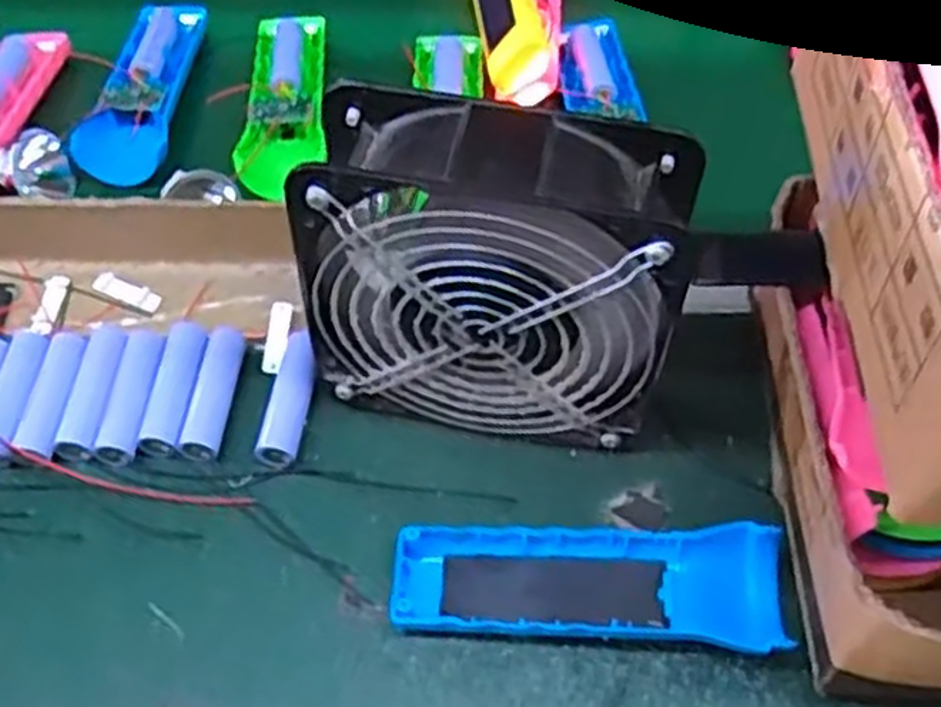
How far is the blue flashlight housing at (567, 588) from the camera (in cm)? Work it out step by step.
Endpoints: (391, 588), (778, 588)
Actual span ≈ 15.7 cm
Apparent span = 778 − 391 = 387 px
Focal length ≈ 980 px
Depth = focal length × actual span ÷ apparent span = 980 × 15.7 ÷ 387 = 39.8 cm
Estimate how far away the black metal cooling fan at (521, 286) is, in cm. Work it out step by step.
Endpoints: (290, 231), (688, 289)
Actual span ≈ 16.7 cm
Apparent span = √((688 − 290)² + (289 − 231)²) = 402 px
Depth = focal length × actual span ÷ apparent span = 980 × 16.7 ÷ 402 = 40.7 cm
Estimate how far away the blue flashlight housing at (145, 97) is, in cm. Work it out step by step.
Endpoints: (197, 5), (97, 181)
Actual span ≈ 12.2 cm
Apparent span = √((197 − 97)² + (181 − 5)²) = 202 px
Depth = focal length × actual span ÷ apparent span = 980 × 12.2 ÷ 202 = 59.2 cm
